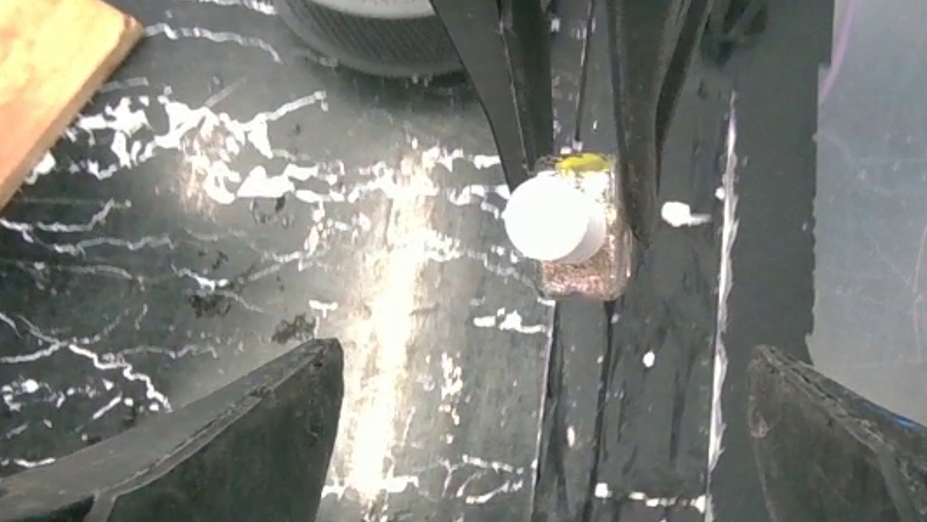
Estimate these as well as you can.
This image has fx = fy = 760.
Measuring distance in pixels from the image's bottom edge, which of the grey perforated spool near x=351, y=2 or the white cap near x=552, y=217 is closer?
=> the white cap
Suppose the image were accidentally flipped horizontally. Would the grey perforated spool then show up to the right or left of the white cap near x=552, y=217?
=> right
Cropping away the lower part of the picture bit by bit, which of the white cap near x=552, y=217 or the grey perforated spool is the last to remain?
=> the grey perforated spool
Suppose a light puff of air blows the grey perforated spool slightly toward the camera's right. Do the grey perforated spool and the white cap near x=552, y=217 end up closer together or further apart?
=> closer together
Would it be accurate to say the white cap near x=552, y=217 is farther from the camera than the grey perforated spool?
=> no
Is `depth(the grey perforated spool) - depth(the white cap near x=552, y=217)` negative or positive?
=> positive
